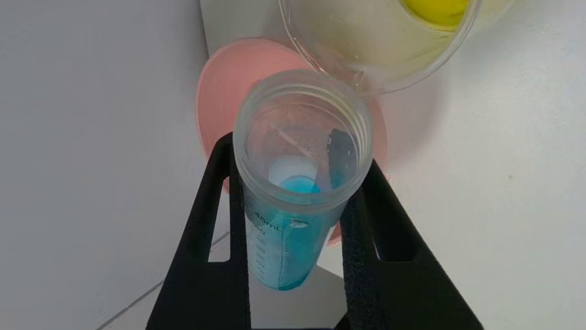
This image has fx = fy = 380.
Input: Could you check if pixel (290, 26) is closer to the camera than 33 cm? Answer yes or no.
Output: Yes.
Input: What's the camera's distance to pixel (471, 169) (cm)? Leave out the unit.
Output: 26.3
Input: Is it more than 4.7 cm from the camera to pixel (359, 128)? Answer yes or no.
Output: Yes.
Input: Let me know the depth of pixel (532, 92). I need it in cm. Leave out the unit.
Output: 22.2
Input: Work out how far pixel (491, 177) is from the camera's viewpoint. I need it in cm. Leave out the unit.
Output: 25.7
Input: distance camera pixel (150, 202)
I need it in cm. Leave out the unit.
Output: 35.4
